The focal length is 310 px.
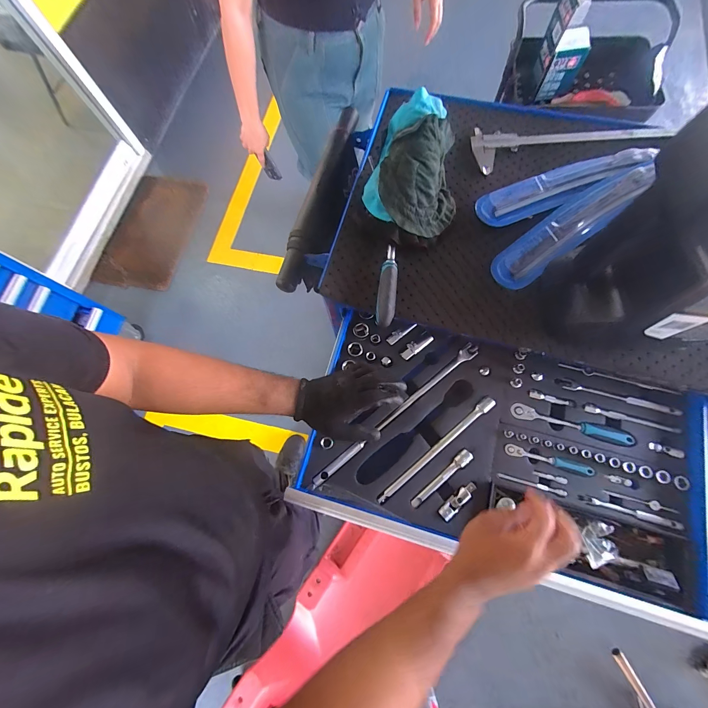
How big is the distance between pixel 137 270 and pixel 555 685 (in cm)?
260.2

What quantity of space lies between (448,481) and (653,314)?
0.342m

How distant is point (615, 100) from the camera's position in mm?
937

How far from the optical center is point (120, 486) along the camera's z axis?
243mm

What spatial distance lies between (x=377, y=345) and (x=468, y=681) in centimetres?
133.1

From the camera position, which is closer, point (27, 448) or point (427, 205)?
point (27, 448)

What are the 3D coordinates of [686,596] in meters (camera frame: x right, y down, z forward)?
(0.454, 0.331, 0.420)

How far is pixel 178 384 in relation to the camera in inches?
15.50

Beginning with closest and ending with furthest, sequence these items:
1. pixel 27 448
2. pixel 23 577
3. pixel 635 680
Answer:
pixel 23 577 < pixel 27 448 < pixel 635 680

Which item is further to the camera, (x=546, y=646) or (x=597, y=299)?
(x=546, y=646)

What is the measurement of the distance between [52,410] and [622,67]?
168.7cm

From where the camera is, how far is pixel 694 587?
42.2 centimetres

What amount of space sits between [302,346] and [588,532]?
4.486 ft

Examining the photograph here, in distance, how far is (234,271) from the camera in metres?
1.679

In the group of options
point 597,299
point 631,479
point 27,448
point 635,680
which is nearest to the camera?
point 27,448

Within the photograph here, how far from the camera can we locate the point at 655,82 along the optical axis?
2.929 ft

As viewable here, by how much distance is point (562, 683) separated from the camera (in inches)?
41.77

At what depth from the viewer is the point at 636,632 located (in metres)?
1.069

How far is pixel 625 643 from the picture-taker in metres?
1.082

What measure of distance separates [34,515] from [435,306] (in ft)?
1.549

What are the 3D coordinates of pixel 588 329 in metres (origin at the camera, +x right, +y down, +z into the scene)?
(0.316, -0.033, 0.414)

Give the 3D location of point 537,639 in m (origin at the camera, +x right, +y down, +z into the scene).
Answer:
(0.644, 1.003, 1.081)
